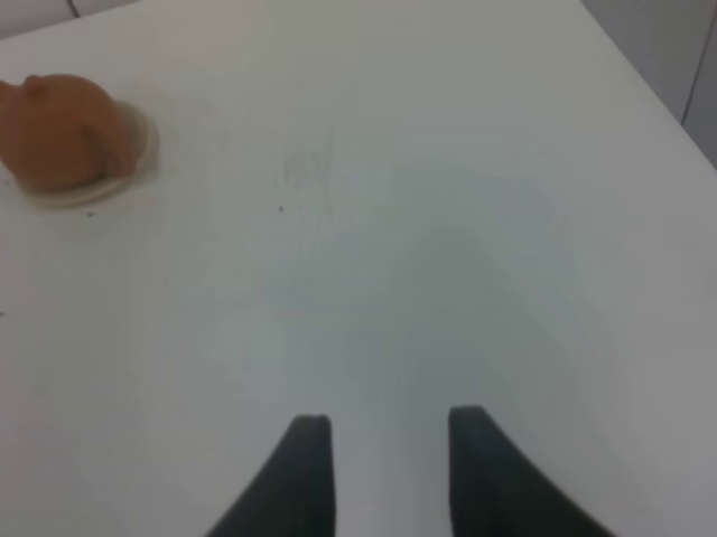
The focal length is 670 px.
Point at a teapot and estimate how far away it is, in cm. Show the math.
Location: (57, 130)
Edge pixels: (67, 74), (67, 190)
Apparent size = 190 − 74 = 116 px
Physical size ≈ 8.4 cm
Distance = focal length × physical size / apparent size = 670 × 8.4 / 116 = 48.5 cm
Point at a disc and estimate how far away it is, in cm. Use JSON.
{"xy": [137, 125], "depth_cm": 54.9}
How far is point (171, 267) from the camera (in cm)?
46.3
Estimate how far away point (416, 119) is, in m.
0.516
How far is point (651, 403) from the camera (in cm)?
35.6
